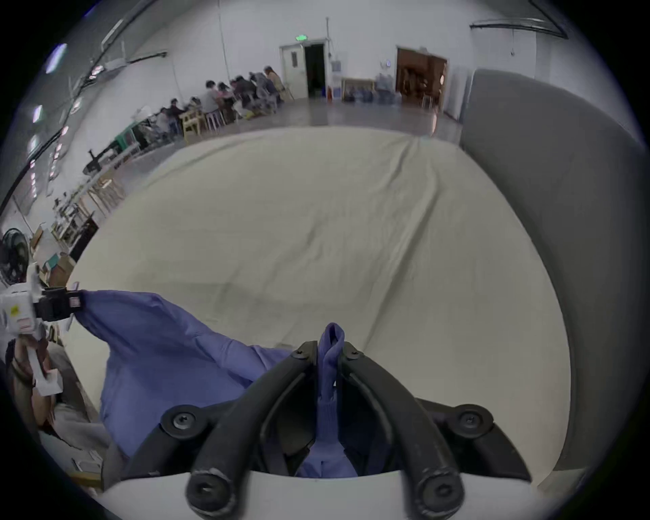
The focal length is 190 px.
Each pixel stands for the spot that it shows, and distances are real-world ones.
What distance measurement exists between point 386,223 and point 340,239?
0.114m

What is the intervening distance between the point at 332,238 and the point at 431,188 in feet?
1.214

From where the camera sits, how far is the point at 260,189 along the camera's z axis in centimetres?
52.5

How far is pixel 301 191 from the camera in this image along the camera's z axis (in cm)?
49.9

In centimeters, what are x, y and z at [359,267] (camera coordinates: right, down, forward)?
(6.2, 1.4, 34.4)

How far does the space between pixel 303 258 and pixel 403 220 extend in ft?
0.805

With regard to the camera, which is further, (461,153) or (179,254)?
(461,153)

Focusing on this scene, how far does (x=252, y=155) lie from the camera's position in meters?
0.700

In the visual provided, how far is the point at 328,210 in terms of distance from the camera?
443 mm

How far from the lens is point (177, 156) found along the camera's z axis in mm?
935

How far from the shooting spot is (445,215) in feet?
1.390

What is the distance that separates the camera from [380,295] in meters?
0.309

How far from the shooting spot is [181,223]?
18.30 inches

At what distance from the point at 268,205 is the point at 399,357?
443mm

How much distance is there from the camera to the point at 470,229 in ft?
1.290

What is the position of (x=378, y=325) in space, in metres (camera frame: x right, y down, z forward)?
(0.083, 0.101, 0.279)

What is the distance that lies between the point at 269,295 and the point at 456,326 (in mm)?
326

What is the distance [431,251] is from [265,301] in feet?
1.103

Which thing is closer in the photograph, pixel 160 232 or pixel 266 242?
pixel 266 242

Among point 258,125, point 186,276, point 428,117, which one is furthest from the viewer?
point 428,117

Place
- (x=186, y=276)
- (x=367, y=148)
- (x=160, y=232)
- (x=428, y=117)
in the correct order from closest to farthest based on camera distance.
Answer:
(x=186, y=276)
(x=160, y=232)
(x=367, y=148)
(x=428, y=117)

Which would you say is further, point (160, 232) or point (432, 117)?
point (432, 117)

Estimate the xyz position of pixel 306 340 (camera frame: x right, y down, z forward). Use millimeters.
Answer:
(-27, 120, 272)
